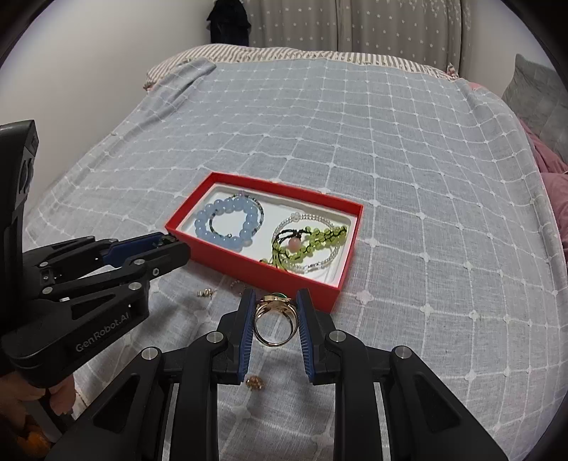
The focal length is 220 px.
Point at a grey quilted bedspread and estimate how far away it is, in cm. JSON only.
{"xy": [458, 271], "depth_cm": 19.5}
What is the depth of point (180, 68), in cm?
65.9
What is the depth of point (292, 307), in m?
0.12
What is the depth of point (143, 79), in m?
0.72
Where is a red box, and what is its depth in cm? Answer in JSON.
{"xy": [253, 272], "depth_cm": 18.9}
